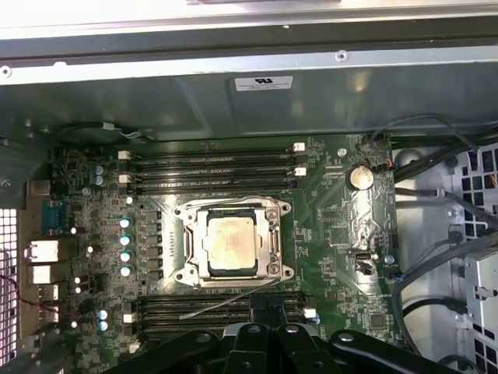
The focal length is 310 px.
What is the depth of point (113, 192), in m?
0.274
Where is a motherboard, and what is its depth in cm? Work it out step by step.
Pixel: (173, 227)
Endpoints: (53, 262), (396, 241)
Span in the image = √((396 − 53)² + (262 − 241)²) = 344 px
True span ≈ 28.7 cm
Depth = focal length × true span / span in the image = 310 × 28.7 / 344 = 25.9 cm
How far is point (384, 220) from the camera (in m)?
0.268
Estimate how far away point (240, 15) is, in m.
0.127
